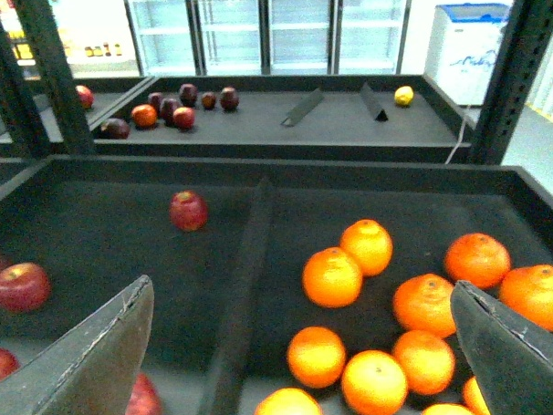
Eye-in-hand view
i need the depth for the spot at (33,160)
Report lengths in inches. 38.1 inches
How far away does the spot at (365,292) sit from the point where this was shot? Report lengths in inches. 24.5 inches
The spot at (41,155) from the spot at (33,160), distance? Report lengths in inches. 1.3 inches
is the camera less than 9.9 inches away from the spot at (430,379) no
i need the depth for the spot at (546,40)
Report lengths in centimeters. 71.6 centimeters
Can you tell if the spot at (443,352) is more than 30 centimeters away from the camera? yes
